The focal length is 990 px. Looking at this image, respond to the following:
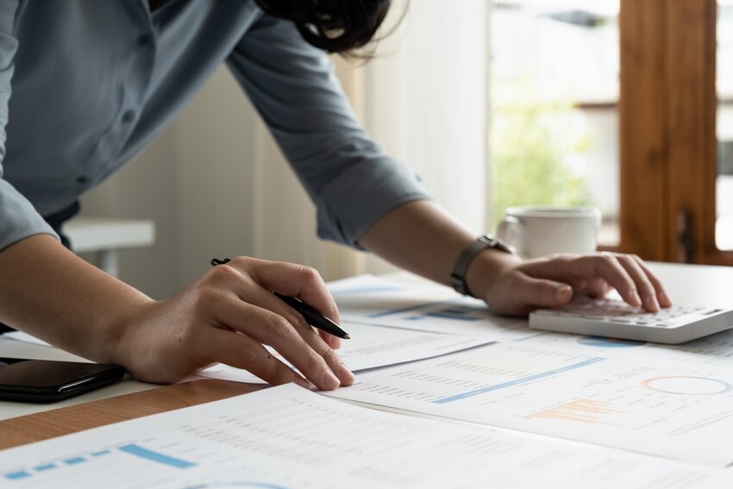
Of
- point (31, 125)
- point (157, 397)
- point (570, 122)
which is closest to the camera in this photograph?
point (157, 397)

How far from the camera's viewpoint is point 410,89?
2.22 m

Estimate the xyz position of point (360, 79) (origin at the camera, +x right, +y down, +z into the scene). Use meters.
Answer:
(-0.01, -0.37, 2.23)

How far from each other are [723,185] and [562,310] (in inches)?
51.0

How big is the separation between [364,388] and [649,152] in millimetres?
1591

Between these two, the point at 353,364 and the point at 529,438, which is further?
the point at 353,364

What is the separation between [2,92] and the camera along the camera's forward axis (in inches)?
35.7

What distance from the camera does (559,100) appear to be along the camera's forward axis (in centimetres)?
252

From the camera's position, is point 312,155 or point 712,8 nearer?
point 312,155

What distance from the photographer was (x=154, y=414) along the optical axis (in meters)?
0.64

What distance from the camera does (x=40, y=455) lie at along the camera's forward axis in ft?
1.76

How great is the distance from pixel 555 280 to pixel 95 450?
23.5 inches

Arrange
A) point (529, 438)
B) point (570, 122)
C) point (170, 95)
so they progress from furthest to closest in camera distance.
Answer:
point (570, 122) > point (170, 95) > point (529, 438)

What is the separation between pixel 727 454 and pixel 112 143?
3.10ft

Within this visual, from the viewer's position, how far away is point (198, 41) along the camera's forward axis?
136 centimetres

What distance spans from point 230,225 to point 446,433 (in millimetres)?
2142

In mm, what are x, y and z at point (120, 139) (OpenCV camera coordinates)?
(-319, -136, 1291)

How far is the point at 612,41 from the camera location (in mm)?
2302

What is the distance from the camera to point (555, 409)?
633 mm

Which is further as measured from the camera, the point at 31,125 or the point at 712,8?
the point at 712,8

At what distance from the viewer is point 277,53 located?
136cm

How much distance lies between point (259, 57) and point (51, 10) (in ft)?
1.14

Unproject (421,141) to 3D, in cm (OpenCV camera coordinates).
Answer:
(12, -23, 221)
